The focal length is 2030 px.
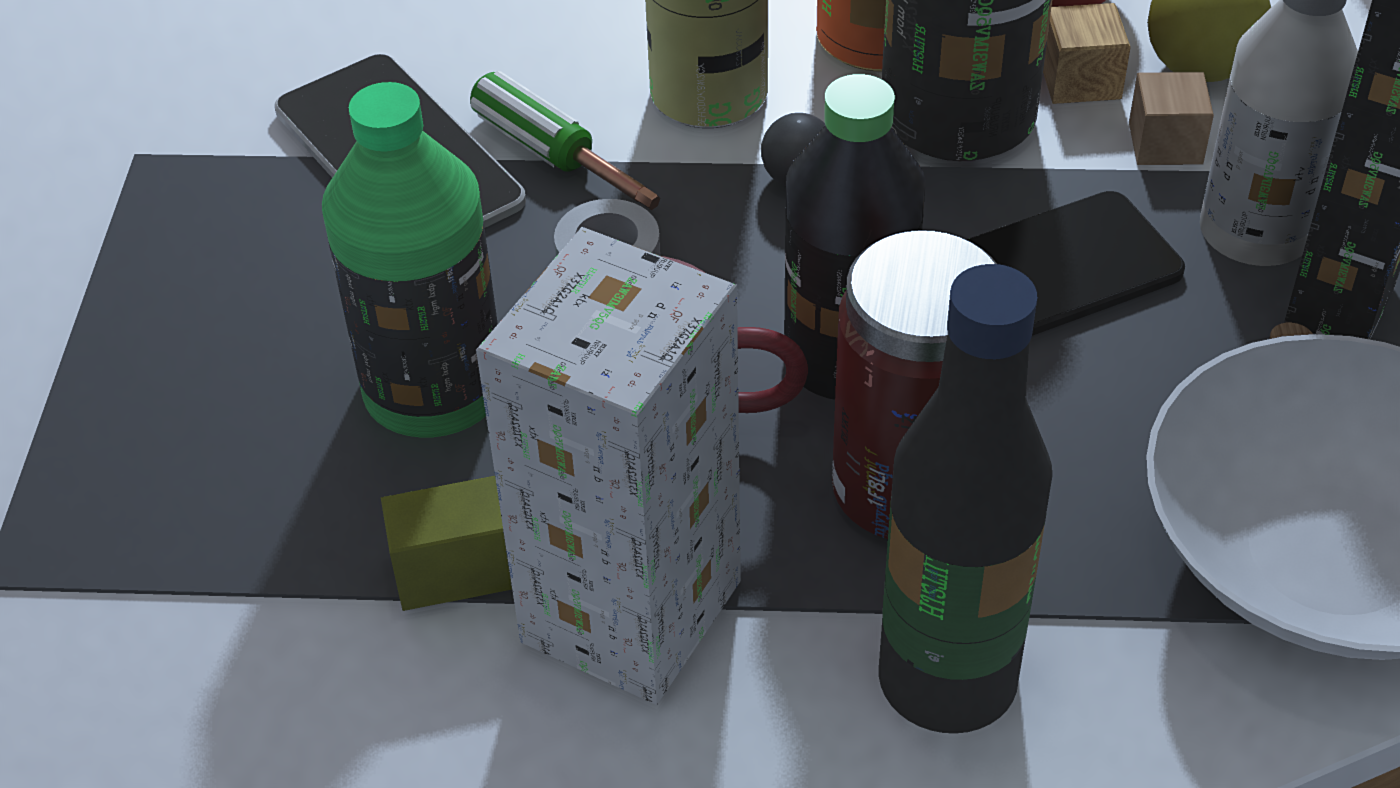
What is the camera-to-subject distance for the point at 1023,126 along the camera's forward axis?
108.5 cm

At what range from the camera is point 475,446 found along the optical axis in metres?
0.965

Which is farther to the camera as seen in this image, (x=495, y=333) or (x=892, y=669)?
(x=892, y=669)

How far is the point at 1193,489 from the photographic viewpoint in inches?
35.99

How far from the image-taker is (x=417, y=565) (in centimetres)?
87.9

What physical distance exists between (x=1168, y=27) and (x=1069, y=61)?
56mm

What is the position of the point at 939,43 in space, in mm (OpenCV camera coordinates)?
(122, -178, 1032)

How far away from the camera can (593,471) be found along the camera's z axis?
0.765 m

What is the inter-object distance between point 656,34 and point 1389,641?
0.487 meters

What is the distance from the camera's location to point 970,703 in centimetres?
83.9

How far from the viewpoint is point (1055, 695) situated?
2.843ft

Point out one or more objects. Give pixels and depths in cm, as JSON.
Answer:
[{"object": "block", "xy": [1170, 118], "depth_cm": 106.7}]

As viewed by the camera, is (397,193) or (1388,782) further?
(1388,782)

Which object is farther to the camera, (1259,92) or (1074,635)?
(1259,92)

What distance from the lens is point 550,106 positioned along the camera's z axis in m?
1.092

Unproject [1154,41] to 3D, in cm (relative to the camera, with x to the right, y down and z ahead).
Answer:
(25.0, -19.4, 111.7)

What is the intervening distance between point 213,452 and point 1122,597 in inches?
16.83

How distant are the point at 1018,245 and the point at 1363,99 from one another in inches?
7.82
